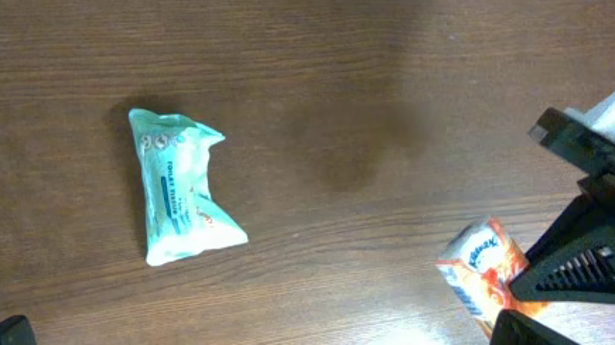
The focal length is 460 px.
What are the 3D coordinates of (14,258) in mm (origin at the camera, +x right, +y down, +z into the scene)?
(-236, 69, 348)

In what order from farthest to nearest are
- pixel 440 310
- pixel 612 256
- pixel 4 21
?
1. pixel 440 310
2. pixel 4 21
3. pixel 612 256

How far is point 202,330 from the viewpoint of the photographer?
15.54 inches

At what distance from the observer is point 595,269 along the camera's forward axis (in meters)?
0.32

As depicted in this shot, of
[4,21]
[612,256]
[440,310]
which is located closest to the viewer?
[612,256]

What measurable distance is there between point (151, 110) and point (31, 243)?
0.478 feet

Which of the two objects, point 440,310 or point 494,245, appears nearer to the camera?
point 494,245

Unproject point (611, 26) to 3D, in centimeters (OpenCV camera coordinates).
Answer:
(32.2, -15.6, 51.6)

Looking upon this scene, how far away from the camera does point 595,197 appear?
31.8 centimetres

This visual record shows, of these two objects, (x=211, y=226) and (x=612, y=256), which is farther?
(x=211, y=226)

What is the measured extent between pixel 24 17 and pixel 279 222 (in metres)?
0.27

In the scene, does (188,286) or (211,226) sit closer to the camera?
(211,226)

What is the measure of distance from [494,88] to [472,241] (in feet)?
0.68

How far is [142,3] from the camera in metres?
0.38

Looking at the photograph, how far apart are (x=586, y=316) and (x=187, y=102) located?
473 mm

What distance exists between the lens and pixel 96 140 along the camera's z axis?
1.200ft

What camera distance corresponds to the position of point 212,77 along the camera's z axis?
0.39 metres

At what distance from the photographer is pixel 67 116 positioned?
0.36 metres

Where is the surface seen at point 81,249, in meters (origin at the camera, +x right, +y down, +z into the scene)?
(-0.188, 0.064, 0.364)

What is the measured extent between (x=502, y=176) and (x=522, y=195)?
3.1 centimetres

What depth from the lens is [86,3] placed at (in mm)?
362

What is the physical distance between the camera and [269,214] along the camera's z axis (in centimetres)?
41.0

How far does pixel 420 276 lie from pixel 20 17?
0.42 m
